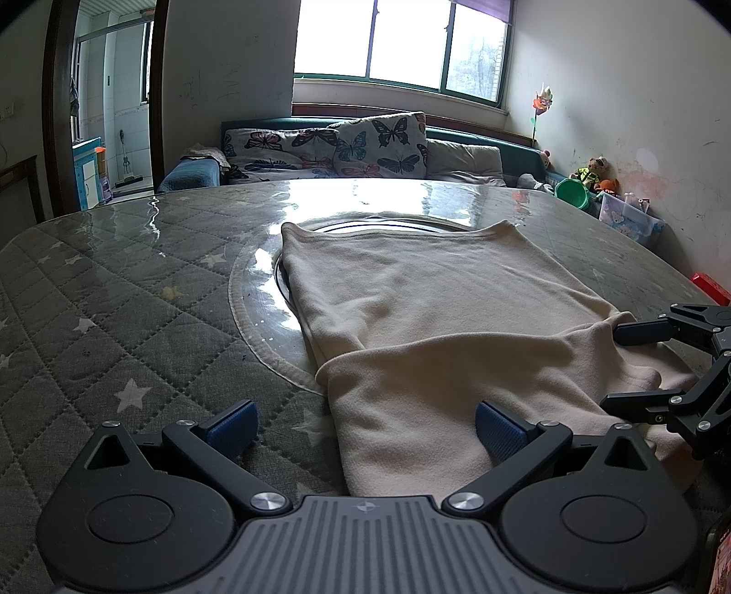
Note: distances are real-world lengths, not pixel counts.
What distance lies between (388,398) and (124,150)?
432.5cm

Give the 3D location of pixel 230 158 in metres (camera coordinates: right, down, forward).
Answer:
(-0.716, -0.830, 1.467)

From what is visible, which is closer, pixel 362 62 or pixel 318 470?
pixel 318 470

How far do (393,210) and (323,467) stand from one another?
1.210 feet

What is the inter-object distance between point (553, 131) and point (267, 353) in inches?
114.30

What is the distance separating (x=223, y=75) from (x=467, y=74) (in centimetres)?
210.5

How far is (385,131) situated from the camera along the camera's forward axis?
5.484 feet

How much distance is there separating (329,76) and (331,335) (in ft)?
8.853

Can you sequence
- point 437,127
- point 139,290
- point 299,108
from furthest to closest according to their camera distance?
point 437,127 → point 299,108 → point 139,290

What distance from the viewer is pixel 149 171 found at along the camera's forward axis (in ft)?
9.749

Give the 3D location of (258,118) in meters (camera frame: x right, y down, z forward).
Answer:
(-0.649, -1.167, 1.607)

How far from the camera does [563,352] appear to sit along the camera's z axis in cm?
20.1

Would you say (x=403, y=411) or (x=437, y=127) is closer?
(x=403, y=411)

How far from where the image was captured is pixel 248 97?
151.3 centimetres

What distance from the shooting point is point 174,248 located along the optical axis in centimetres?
29.4

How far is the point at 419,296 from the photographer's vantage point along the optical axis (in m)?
0.270

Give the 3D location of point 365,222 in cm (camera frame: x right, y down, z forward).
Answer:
(-0.8, -11.8, 38.8)

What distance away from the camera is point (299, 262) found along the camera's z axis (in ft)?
0.937

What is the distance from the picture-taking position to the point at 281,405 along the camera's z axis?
16.6 centimetres

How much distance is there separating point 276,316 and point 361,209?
9.75 inches

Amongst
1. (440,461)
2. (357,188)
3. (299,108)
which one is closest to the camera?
(440,461)

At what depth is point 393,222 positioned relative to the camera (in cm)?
39.8

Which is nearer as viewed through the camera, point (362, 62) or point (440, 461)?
point (440, 461)
